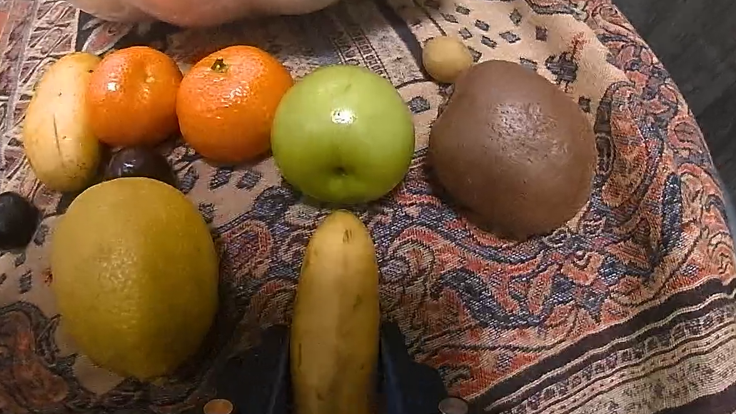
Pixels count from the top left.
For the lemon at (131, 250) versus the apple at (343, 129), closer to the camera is the lemon.
